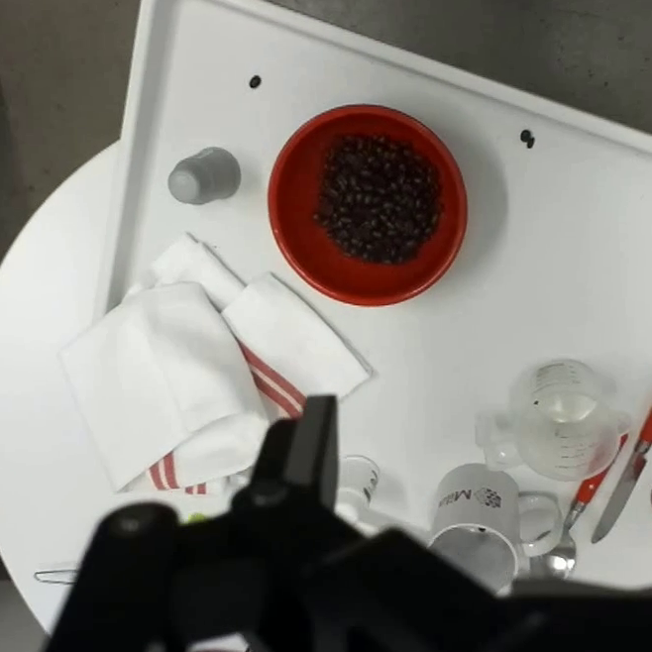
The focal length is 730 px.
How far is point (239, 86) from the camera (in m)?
0.615
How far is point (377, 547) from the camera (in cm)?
9.6
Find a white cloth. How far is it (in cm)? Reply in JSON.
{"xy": [184, 372], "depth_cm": 64.5}
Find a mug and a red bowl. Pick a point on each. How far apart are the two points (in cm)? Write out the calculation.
Mug: pixel (489, 512), depth ≈ 63.7 cm
Red bowl: pixel (366, 284), depth ≈ 62.3 cm
Offset in the image plane ≈ 22.6 cm
Depth offset = 63.7 - 62.3 = 1.4 cm
Distance = sqrt(offset in the image plane^2 + depth offset^2) = sqrt(22.6^2 + 1.4^2) = 22.6 cm
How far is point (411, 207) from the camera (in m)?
0.615
